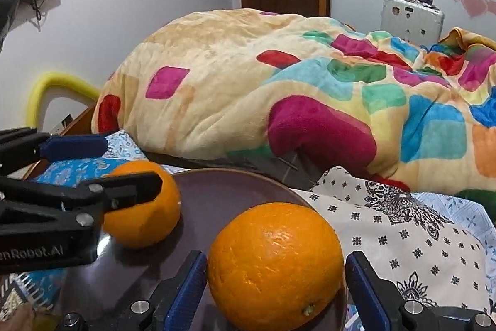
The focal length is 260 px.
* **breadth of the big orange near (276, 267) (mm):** 59
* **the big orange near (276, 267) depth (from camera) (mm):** 92
